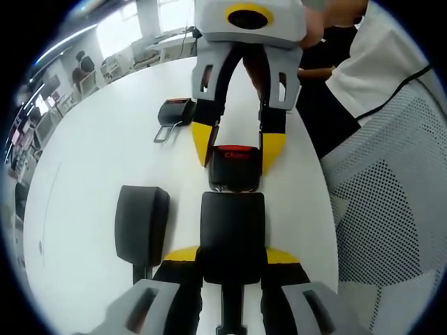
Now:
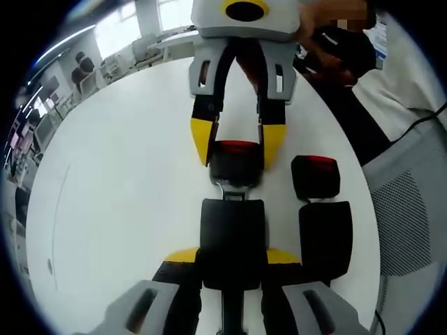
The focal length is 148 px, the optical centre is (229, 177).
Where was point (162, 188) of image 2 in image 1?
[112, 172]
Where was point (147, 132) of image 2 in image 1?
[114, 129]
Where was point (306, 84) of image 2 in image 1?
hidden
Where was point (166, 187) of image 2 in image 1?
[114, 172]
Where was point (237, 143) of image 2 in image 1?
moved
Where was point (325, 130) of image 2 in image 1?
hidden
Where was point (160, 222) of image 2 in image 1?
[106, 198]
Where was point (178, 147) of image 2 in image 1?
[129, 140]
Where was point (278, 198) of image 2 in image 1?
[192, 183]
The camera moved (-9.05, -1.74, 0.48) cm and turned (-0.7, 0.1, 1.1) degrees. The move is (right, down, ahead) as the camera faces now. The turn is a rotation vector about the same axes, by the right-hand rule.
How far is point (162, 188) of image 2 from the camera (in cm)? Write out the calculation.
Same point in image 1: (112, 172)
Lens distortion: too large to triangulate
Depth by eye ≈ 15.6 cm
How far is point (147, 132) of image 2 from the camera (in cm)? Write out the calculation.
Same point in image 1: (114, 129)
Lens distortion: too large to triangulate
Depth by eye ≈ 19.8 cm
